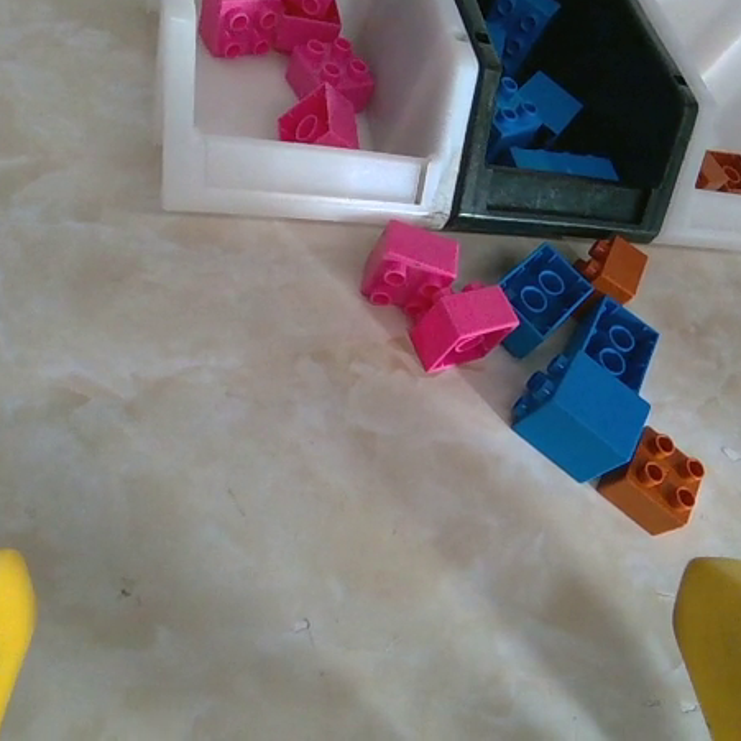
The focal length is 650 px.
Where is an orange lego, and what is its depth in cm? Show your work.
Position in the image: (613, 268)
Endpoints: (581, 273), (645, 268)
Size in the image = sqrt((645 - 581)^2 + (273 - 268)^2) = 64 px
True size ≈ 3.2 cm
Distance from the camera = focal length * true size / size in the image = 650 * 3.2 / 64 = 32.5 cm
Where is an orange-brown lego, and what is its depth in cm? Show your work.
Position in the image: (653, 490)
Endpoints: (631, 516), (683, 453)
Size in the image = sqrt((683 - 631)^2 + (516 - 453)^2) = 82 px
True size ≈ 3.6 cm
Distance from the camera = focal length * true size / size in the image = 650 * 3.6 / 82 = 28.5 cm
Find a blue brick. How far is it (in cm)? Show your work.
Position in the image: (544, 288)
Endpoints: (506, 275), (557, 326)
Size in the image = sqrt((557 - 506)^2 + (326 - 275)^2) = 72 px
True size ≈ 3.3 cm
Distance from the camera = focal length * true size / size in the image = 650 * 3.3 / 72 = 29.8 cm
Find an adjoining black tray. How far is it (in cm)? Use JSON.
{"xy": [598, 50], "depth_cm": 34.6}
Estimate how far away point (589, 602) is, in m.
0.250
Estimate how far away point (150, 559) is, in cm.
20.7
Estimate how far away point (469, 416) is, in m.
0.273
